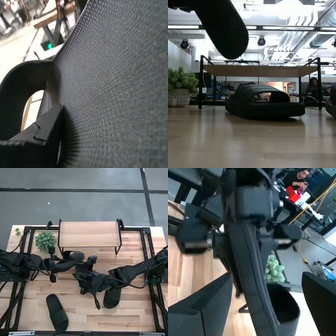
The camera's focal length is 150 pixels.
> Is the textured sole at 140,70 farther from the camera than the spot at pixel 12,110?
No.
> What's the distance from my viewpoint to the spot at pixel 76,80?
In camera coordinates, the spot at pixel 76,80 has a depth of 9.8cm.
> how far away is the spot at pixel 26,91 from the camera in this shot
In this image, the depth of the spot at pixel 26,91 is roughly 14.7cm.
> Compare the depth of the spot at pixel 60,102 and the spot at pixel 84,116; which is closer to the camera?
From the camera's viewpoint, the closer of the spot at pixel 60,102 and the spot at pixel 84,116 is the spot at pixel 84,116.
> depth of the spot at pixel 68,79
The range from the camera to the spot at pixel 68,79 is 10.5cm.
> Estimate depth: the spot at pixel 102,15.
Measured from the camera, the spot at pixel 102,15 is 8.5cm away.
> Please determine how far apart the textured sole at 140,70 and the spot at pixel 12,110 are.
distance from the textured sole at 140,70 to the spot at pixel 12,110 is roughly 12.0cm
